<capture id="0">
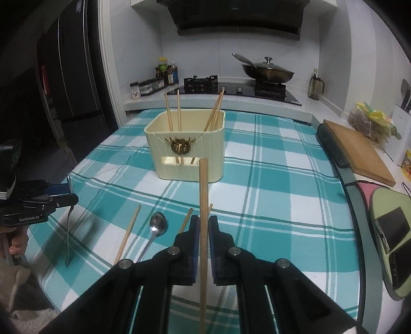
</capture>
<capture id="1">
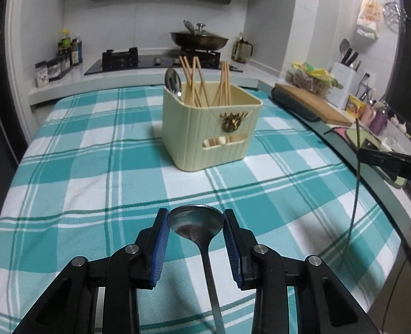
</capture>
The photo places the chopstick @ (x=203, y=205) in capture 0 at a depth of 12 cm.
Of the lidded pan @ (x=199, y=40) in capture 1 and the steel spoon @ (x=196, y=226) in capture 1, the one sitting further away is the lidded pan.
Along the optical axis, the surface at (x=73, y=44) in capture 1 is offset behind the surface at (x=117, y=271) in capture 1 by 63 cm.
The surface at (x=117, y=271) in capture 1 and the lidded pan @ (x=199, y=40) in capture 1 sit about 96 cm from each other.
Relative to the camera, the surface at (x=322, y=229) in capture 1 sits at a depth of 27 cm.
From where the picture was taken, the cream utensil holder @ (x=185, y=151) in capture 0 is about 30 cm away.
